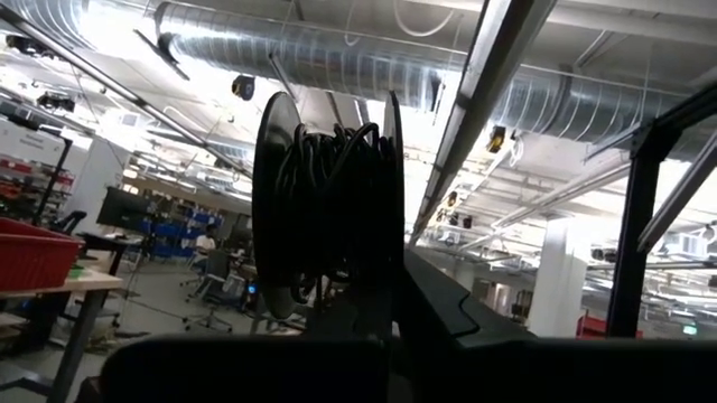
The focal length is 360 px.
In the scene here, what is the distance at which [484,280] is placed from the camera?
5366 mm

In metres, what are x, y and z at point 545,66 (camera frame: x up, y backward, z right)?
(0.917, -2.393, 1.224)

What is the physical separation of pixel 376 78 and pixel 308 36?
0.59m

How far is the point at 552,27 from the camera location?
2.18 meters

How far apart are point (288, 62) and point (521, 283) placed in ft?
14.54

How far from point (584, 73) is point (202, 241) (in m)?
5.24

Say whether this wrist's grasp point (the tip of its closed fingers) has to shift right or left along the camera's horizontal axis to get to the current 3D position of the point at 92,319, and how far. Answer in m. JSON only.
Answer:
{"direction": "left", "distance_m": 1.453}

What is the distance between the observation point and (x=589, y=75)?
7.755 ft

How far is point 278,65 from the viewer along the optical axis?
2748mm

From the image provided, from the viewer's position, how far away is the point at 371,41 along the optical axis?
253.6 centimetres

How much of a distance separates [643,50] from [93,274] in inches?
133.37

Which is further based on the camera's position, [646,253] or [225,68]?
[225,68]

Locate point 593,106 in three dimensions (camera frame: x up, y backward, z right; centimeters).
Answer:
(62.5, -230.3, 148.9)

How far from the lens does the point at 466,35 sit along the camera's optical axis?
2.29 meters

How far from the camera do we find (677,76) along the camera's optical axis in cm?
224.7

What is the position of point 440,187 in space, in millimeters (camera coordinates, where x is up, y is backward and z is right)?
(163, -3497, 770)

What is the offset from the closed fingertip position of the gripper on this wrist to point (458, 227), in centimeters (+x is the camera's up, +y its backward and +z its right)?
(-33.3, -536.2, 146.6)

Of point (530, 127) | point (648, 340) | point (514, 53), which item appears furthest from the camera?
point (530, 127)

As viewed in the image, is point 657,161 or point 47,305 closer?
point 657,161

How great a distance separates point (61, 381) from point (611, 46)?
364.7 centimetres

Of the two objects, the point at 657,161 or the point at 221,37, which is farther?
the point at 221,37

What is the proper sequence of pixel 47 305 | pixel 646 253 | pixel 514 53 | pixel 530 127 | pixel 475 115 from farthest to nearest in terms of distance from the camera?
1. pixel 47 305
2. pixel 530 127
3. pixel 475 115
4. pixel 514 53
5. pixel 646 253

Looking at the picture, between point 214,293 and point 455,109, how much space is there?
474.7 cm

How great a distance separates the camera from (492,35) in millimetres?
1298

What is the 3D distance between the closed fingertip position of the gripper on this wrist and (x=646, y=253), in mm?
707

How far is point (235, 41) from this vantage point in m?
2.74

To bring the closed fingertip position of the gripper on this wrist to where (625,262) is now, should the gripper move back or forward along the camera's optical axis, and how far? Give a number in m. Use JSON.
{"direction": "forward", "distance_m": 0.517}
